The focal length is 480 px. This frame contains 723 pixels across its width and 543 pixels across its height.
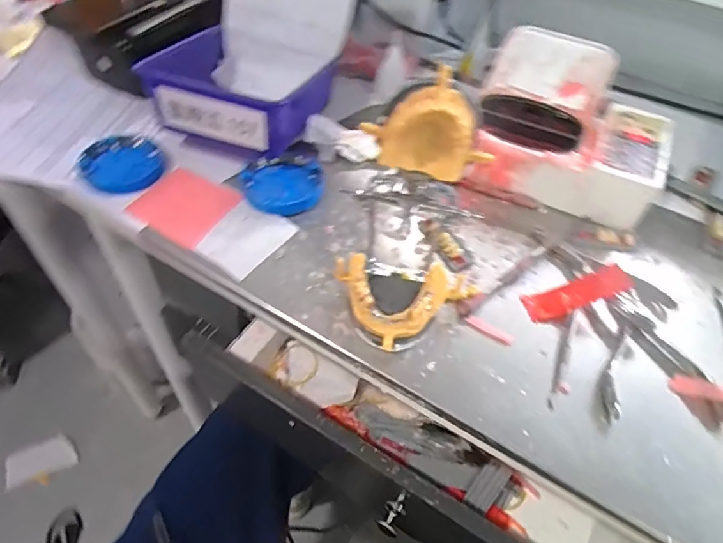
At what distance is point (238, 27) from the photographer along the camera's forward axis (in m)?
0.563

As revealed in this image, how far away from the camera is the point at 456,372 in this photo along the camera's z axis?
1.189ft

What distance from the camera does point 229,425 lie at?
2.008 ft

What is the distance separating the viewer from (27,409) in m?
1.195

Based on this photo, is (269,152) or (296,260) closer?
(296,260)

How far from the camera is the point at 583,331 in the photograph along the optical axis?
38.5 cm

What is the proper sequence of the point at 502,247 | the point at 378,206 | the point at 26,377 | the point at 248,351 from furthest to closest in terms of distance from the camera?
the point at 26,377, the point at 248,351, the point at 502,247, the point at 378,206

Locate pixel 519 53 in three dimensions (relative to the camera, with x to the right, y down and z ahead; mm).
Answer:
(189, -261, 580)

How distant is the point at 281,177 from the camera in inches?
18.70

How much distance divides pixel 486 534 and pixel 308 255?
0.267 meters

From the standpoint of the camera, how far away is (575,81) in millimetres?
557

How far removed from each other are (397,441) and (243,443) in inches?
8.95

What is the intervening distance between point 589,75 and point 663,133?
13.2 cm

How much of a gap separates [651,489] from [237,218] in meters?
0.377

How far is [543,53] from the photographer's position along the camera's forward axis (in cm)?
57.6

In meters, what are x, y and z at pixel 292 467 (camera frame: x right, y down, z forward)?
(-0.087, 0.249, 0.607)

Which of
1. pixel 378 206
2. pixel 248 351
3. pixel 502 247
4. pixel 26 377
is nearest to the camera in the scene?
pixel 378 206

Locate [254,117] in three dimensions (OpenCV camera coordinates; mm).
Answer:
(-99, -142, 442)

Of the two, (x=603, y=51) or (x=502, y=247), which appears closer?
(x=502, y=247)

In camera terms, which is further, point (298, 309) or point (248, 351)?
point (248, 351)

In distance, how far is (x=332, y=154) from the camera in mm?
503

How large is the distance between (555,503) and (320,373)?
265mm

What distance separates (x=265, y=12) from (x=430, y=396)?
1.555 feet
